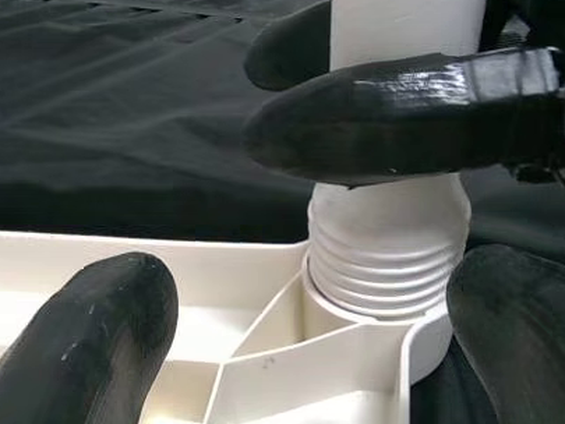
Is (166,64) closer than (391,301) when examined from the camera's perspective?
No

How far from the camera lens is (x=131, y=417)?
7.6cm

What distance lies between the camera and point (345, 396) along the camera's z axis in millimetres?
182

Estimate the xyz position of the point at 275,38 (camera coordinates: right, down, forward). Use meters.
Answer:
(-0.002, -0.058, 0.191)

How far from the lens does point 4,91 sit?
0.391 metres

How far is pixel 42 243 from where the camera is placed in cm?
23.0

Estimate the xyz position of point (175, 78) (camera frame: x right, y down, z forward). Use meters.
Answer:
(-0.073, -0.092, 0.394)

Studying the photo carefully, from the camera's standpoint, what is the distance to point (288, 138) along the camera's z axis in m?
0.139

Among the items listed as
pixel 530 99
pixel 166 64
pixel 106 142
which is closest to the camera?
pixel 530 99

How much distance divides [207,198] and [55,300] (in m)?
0.198

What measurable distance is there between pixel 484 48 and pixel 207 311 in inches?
5.45

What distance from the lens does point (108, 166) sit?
29.9 centimetres

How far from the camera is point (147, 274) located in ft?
0.307

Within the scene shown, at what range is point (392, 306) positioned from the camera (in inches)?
6.97

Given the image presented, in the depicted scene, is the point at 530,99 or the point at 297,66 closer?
the point at 530,99

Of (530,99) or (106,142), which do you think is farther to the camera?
(106,142)

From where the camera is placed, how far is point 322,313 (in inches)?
7.42

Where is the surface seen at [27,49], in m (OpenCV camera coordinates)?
(-0.204, -0.130, 0.454)

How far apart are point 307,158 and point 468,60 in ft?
0.137

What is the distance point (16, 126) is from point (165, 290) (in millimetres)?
293

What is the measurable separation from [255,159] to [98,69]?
30.8 cm

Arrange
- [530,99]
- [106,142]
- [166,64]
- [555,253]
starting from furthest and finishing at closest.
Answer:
[166,64] → [106,142] → [555,253] → [530,99]

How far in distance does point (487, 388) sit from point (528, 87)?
0.067 m
